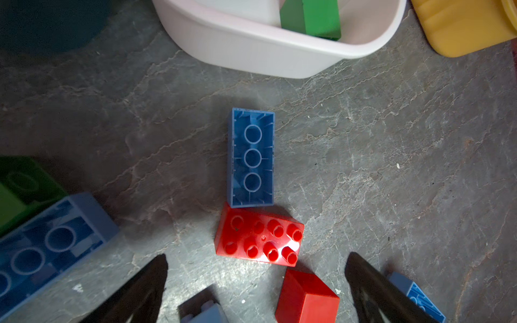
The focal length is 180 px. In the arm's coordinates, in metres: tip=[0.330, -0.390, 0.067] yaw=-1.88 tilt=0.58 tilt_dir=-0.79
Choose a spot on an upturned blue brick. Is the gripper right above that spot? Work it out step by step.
Upturned blue brick: pixel (250, 158)
Where the gripper would land: (240, 239)
Gap right in the picture ≈ 0.008 m
Gap up in the picture ≈ 0.054 m
Picture right, in the arm's axes = (cos(yaw), sin(yaw)) = (cos(-1.88), sin(-1.88)) = (-0.304, -0.953)
Picture up, in the arm's axes = (-sin(yaw), cos(yaw)) = (0.953, -0.304)
Move = gap right * picture right + gap up * picture up = 0.008 * (-0.304, -0.953) + 0.054 * (0.953, -0.304) = (0.049, -0.024) m
New position = tip + move = (0.330, -0.390) + (0.049, -0.024) = (0.379, -0.414) m
Distance to move = sqrt(0.049^2 + (-0.024)^2) = 0.055 m
Lined up (within 0.02 m)? 0.055 >= 0.02, so no
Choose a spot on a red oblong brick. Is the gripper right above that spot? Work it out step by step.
Red oblong brick: pixel (258, 240)
Where the gripper would land: (240, 239)
Gap right in the picture ≈ 0.014 m
Gap up in the picture ≈ -0.003 m
Picture right, in the arm's axes = (cos(yaw), sin(yaw)) = (cos(-1.88), sin(-1.88)) = (-0.304, -0.953)
Picture up, in the arm's axes = (-sin(yaw), cos(yaw)) = (0.953, -0.304)
Move = gap right * picture right + gap up * picture up = 0.014 * (-0.304, -0.953) + (-0.003) * (0.953, -0.304) = (-0.007, -0.012) m
New position = tip + move = (0.330, -0.390) + (-0.007, -0.012) = (0.323, -0.402) m
Distance to move = sqrt((-0.007)^2 + (-0.012)^2) = 0.014 m
Lined up (within 0.02 m)? 0.014 < 0.02, so yes
